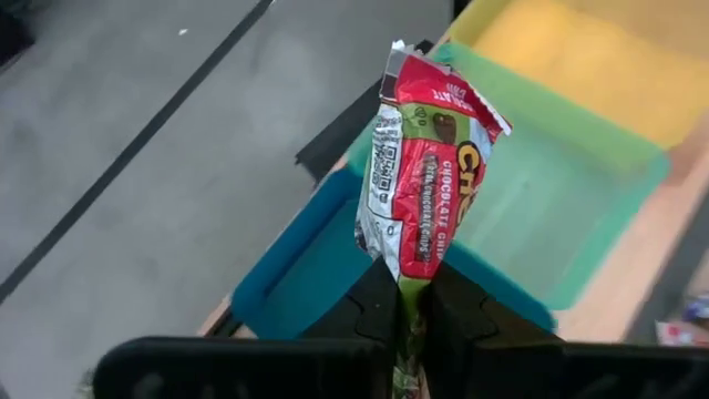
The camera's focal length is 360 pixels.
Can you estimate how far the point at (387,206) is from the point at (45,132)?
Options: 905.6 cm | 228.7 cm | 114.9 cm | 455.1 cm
228.7 cm
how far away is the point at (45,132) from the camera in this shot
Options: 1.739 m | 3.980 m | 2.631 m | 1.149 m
1.739 m
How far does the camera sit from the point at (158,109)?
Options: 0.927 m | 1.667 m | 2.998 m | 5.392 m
1.667 m
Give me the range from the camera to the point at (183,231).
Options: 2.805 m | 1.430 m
1.430 m
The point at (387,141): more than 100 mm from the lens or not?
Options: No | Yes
No
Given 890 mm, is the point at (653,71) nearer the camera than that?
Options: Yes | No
Yes
